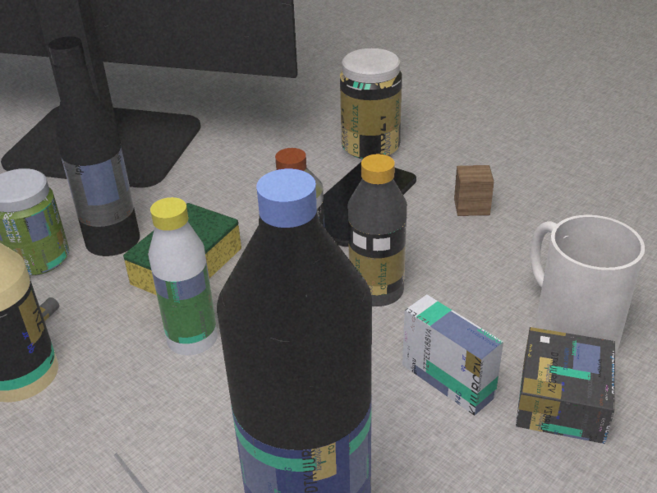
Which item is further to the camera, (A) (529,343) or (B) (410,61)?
(B) (410,61)

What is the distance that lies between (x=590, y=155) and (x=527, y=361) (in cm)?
42.1

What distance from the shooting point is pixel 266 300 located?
419mm

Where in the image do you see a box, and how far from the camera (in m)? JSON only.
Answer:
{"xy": [452, 353], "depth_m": 0.666}

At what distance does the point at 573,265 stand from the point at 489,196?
9.35 inches

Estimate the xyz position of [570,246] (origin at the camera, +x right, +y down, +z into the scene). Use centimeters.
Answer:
(22.0, 0.0, 73.3)

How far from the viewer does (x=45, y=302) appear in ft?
2.598

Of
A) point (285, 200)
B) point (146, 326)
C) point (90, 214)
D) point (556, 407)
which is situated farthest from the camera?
point (90, 214)

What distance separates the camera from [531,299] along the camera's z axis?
0.796 metres

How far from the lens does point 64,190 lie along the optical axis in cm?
97.5

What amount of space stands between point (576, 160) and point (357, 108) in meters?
0.279

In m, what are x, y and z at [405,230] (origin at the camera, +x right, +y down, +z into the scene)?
(0.072, -0.015, 0.759)

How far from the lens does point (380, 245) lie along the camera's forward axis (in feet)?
2.453

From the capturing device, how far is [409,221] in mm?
905

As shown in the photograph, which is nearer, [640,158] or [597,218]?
[597,218]

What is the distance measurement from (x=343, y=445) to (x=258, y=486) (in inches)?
2.72

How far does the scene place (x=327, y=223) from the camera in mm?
893

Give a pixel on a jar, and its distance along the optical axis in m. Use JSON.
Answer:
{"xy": [370, 103], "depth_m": 0.954}

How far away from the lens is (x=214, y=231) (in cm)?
83.4
